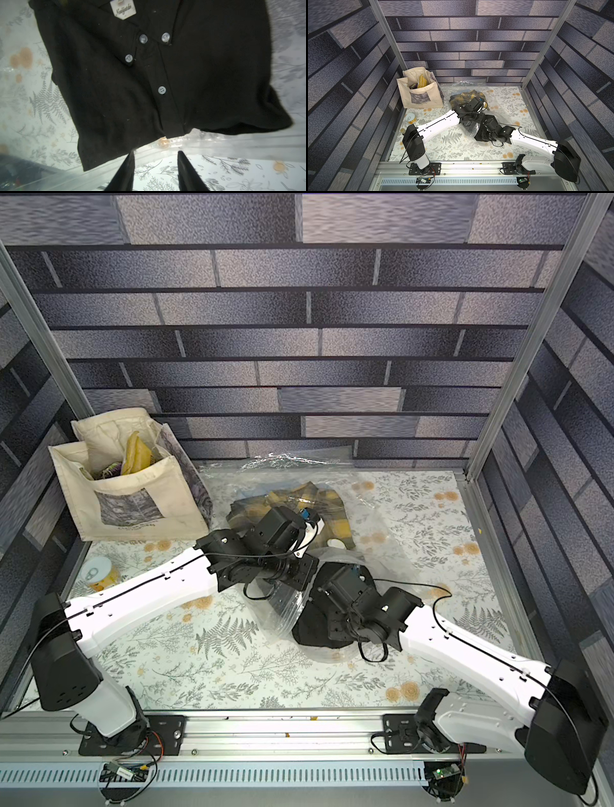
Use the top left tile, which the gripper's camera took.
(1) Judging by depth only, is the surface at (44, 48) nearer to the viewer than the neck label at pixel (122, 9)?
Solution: no
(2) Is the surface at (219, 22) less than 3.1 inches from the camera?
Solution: no
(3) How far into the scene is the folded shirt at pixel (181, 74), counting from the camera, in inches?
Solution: Approximately 5.7 inches.
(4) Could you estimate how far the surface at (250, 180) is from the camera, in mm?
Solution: 168 millimetres.
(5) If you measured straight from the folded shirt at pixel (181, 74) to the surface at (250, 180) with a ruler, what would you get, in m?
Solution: About 0.190 metres.
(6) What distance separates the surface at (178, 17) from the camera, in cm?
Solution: It's about 13.5 centimetres away.
